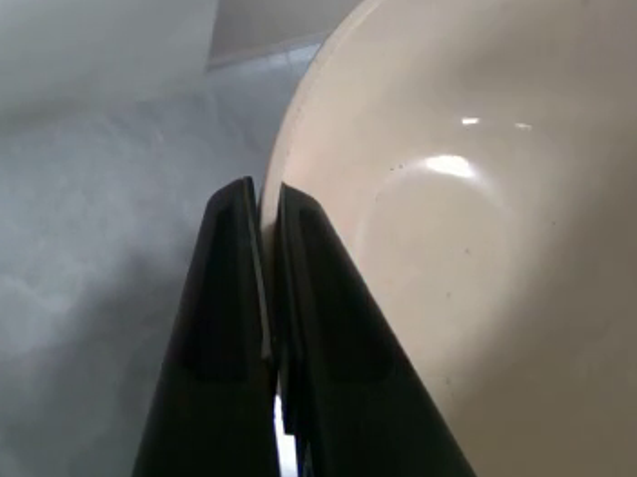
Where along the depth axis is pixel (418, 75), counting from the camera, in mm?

154mm

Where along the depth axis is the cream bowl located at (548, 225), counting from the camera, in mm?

182mm

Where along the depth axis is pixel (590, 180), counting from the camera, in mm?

177mm

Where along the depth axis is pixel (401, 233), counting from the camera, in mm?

174mm

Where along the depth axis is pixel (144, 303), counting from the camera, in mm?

657mm

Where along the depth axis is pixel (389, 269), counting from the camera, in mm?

172mm

